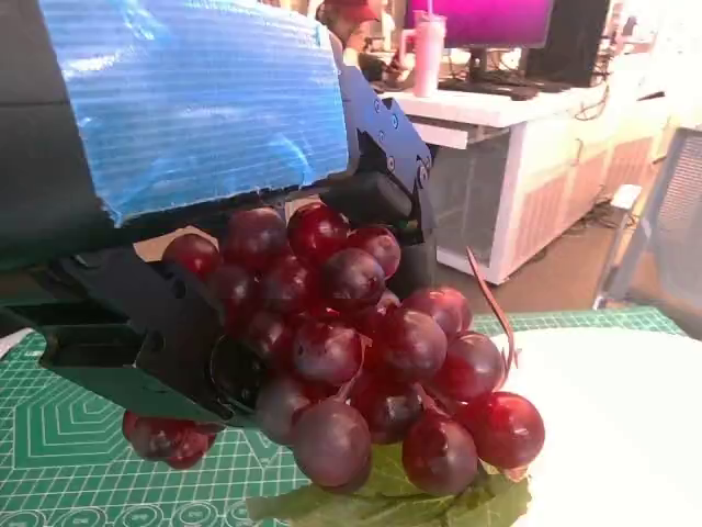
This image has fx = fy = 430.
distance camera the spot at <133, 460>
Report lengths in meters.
0.271
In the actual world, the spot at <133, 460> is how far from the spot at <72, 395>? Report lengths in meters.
0.091
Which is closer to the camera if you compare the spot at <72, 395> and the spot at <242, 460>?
spot at <242, 460>
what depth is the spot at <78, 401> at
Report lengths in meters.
0.316
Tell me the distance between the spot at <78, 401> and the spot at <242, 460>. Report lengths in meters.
0.142
